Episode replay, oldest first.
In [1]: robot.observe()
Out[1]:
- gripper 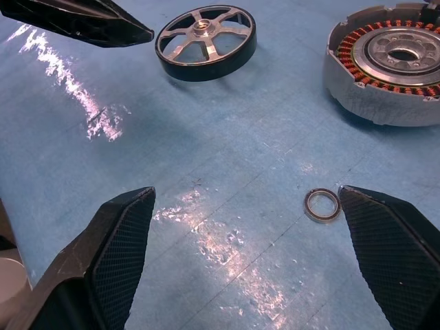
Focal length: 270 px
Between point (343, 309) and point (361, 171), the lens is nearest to point (343, 309).
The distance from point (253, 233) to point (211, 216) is 2.7 centimetres.
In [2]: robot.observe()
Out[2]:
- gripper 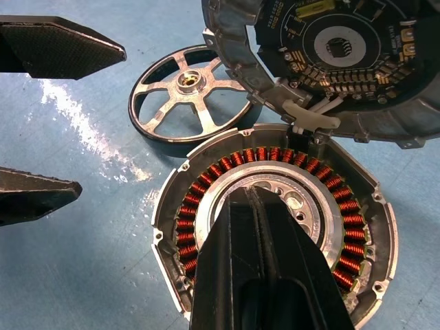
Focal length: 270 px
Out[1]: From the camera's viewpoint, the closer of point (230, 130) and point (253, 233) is point (253, 233).
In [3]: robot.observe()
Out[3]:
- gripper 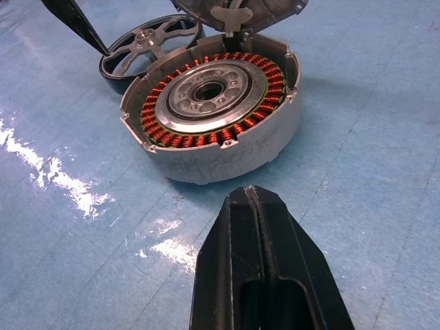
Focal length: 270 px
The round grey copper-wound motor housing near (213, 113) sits 13.6 centimetres from the camera.
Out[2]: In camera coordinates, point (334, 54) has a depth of 8.9 centimetres.
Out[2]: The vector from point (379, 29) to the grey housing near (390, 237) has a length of 7.2 centimetres.
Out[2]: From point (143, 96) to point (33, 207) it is 11.5 centimetres.
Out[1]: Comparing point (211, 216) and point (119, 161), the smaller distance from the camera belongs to point (211, 216).
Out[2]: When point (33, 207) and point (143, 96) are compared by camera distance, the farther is point (143, 96).
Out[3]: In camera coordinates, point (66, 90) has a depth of 26.1 centimetres.
